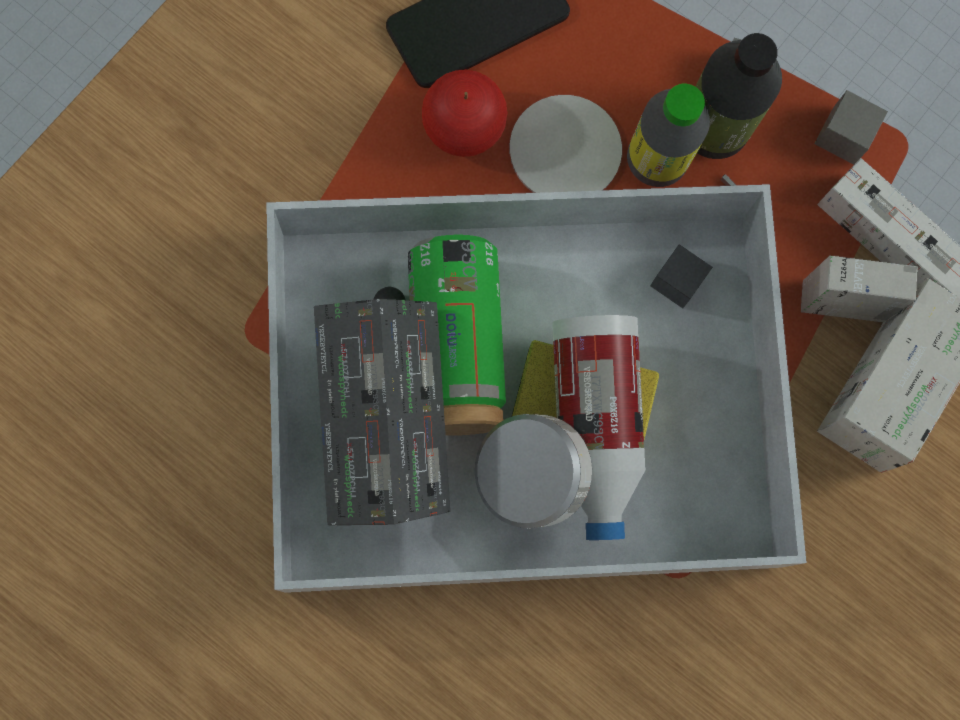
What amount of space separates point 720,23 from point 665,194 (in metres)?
1.131

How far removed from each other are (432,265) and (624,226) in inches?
7.27

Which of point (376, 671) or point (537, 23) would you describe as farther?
point (537, 23)

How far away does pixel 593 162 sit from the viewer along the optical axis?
1.154m

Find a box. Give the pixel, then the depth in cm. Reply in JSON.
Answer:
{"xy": [381, 411], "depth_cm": 96.7}

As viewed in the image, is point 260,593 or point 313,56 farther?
point 313,56

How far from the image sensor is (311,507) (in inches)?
42.83

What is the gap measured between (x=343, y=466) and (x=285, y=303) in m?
0.195

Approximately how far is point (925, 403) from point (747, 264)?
0.188 meters

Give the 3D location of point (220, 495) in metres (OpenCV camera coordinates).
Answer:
(-0.209, 0.109, 1.091)

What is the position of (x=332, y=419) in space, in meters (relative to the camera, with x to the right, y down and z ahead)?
(-0.108, 0.043, 0.987)

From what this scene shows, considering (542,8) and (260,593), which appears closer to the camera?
(260,593)

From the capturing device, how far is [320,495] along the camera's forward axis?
1.090 m

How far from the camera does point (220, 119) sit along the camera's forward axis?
1.154 metres

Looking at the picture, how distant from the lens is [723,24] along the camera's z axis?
6.928ft

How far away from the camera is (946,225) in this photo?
81.15 inches

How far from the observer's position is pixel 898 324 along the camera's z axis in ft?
3.516

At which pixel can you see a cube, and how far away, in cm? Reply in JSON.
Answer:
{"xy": [851, 127], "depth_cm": 113.2}

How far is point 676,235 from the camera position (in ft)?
3.757
